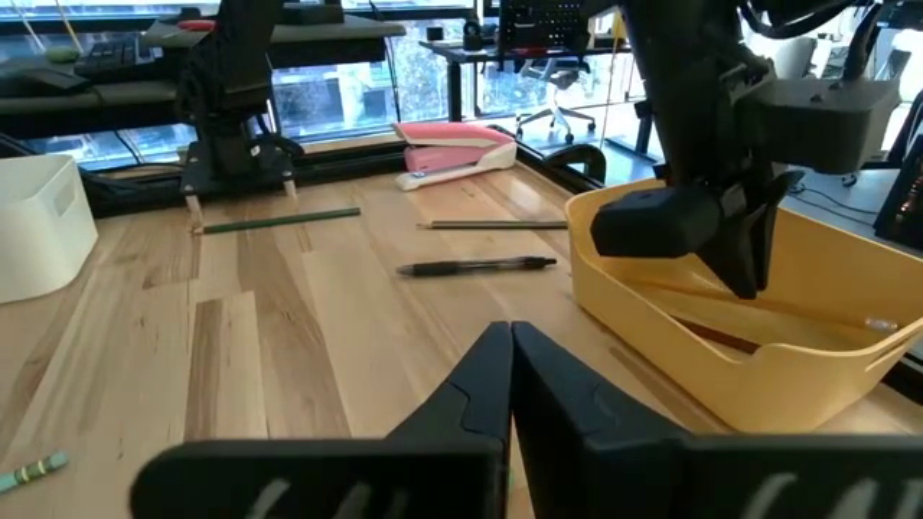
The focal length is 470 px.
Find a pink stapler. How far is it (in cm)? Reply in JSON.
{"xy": [456, 150], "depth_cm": 58.9}
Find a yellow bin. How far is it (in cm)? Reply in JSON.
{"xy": [831, 325], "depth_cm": 32.4}
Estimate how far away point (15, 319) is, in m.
0.36
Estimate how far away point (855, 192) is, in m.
2.72
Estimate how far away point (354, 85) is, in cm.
322.3
